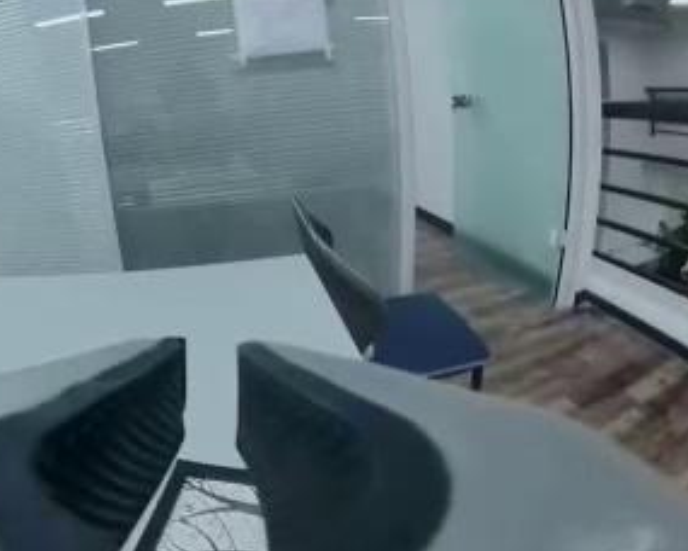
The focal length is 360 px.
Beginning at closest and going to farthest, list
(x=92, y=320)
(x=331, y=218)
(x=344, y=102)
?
(x=92, y=320)
(x=344, y=102)
(x=331, y=218)

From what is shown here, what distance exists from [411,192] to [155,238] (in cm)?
105.3

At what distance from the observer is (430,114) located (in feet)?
9.190

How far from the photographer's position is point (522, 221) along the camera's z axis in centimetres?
230.0

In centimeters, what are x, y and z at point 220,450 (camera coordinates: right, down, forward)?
(-12.3, 20.3, 40.4)

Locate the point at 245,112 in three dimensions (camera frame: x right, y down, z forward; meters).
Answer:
(-0.332, -0.580, 1.199)

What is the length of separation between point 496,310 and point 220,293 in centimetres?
186.3

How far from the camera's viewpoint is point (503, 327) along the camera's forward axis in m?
2.069

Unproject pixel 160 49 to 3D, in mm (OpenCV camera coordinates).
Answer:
(-602, -778, 992)

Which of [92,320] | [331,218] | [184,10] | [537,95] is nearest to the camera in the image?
[92,320]

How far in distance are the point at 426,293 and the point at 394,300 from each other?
0.412ft

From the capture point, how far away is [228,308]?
2.171 feet

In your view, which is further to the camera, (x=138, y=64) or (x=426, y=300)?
(x=426, y=300)

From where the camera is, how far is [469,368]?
111.3cm

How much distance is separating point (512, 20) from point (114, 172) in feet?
7.214

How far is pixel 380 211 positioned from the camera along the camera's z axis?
5.104ft

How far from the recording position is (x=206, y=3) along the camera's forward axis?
0.977 meters

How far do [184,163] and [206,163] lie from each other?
0.083 m

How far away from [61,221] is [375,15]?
148.6 centimetres

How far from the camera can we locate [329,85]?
4.146 ft

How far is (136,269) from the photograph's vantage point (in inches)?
51.94

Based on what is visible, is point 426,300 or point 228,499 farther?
point 426,300

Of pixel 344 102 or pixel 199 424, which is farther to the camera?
pixel 344 102
